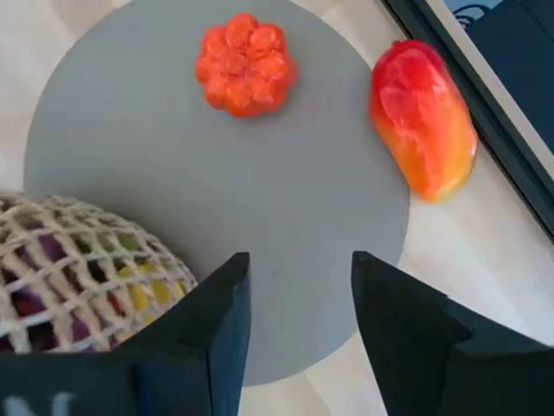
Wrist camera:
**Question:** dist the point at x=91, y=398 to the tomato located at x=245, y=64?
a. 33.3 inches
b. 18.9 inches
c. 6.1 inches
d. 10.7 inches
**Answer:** d.

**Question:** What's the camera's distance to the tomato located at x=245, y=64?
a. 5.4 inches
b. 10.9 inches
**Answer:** b.

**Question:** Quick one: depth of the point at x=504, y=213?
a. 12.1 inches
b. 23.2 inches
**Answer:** a.

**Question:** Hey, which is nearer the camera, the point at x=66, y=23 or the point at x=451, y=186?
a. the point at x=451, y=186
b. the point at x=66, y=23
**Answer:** a.

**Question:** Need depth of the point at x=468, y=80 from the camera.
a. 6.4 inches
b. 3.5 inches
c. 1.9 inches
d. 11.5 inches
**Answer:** d.

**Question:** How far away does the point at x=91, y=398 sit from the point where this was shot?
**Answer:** 1.4 inches

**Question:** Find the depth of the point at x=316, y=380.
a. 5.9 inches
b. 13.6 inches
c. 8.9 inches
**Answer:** b.

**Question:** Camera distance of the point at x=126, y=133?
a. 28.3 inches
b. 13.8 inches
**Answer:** b.

